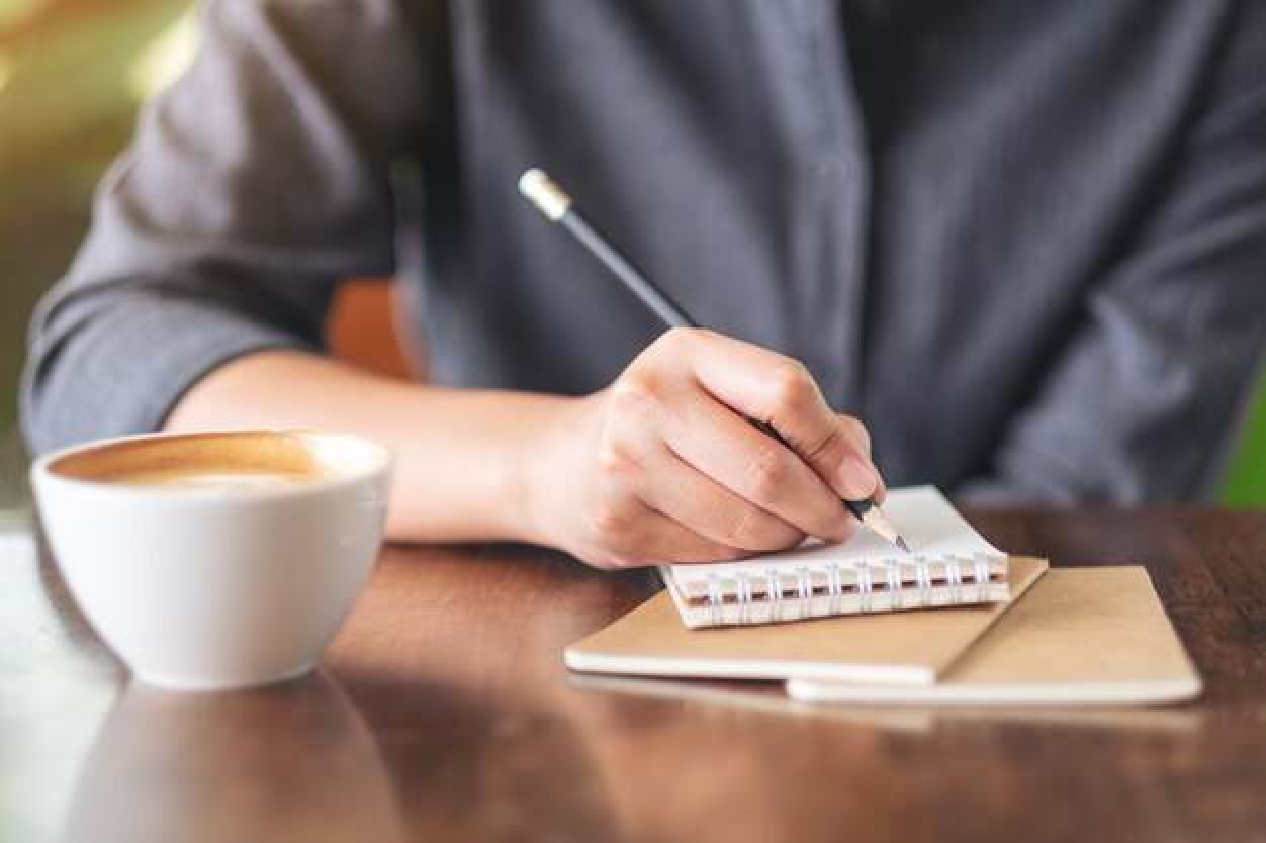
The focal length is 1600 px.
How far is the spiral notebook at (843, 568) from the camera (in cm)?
68.6
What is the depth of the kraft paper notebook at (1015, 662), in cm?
62.2
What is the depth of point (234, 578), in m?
0.604
